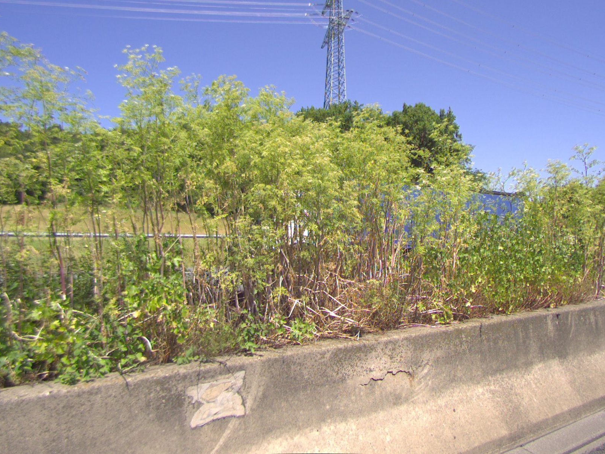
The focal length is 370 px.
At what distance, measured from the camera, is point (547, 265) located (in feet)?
11.0

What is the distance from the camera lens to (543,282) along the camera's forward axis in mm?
3377

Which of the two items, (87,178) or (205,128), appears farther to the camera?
(205,128)

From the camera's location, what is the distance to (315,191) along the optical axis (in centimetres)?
251

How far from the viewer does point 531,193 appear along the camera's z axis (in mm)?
4311

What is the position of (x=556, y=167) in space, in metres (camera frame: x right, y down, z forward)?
(2.88, -0.65, 4.10)

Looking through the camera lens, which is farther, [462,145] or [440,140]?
[440,140]

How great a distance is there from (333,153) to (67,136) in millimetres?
2042

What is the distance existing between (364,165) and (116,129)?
1828mm

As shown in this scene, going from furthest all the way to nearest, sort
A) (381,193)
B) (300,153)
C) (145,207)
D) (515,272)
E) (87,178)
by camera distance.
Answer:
1. (515,272)
2. (381,193)
3. (300,153)
4. (145,207)
5. (87,178)

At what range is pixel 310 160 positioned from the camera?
248 centimetres

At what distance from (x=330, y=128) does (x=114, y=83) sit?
1.98m

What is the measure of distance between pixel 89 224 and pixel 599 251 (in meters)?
4.91

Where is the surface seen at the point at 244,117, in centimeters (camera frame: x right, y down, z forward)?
(-46, -83, 295)

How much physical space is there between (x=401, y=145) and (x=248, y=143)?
4.48 feet

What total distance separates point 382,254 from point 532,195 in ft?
8.29

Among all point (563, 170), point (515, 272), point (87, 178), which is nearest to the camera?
point (87, 178)

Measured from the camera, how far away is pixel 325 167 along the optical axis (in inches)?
117

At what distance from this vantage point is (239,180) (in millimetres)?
2491

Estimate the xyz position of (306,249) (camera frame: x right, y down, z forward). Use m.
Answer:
(0.03, 0.14, 2.51)

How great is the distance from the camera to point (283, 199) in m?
2.39

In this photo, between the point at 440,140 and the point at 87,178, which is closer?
the point at 87,178

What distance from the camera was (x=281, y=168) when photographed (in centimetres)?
241
